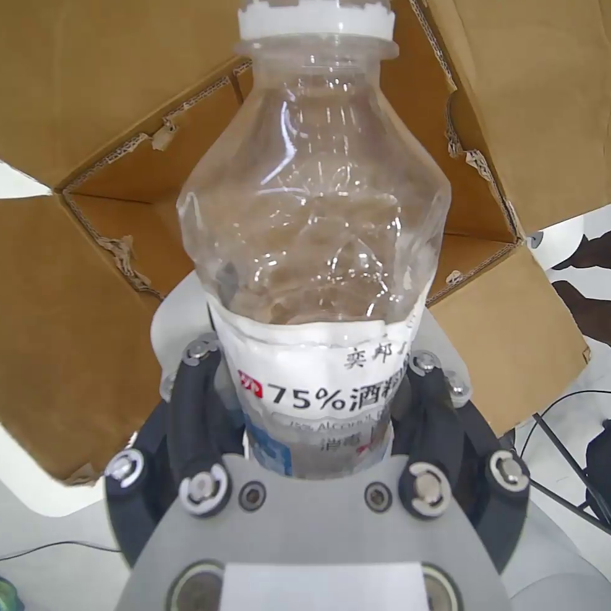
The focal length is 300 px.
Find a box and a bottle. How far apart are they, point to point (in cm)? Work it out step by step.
Box: pixel (98, 77), depth ~ 16.2 cm
Bottle: pixel (313, 216), depth ~ 6.8 cm
Difference across the image ~ 16.7 cm
Depth difference = 16.2 - 6.8 = 9.4 cm
Straight-line distance = sqrt(difference across the image**2 + depth difference**2) = sqrt(16.7**2 + 9.4**2) = 19.2 cm
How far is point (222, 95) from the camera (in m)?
0.217
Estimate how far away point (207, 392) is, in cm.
8.5
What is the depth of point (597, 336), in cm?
89.3
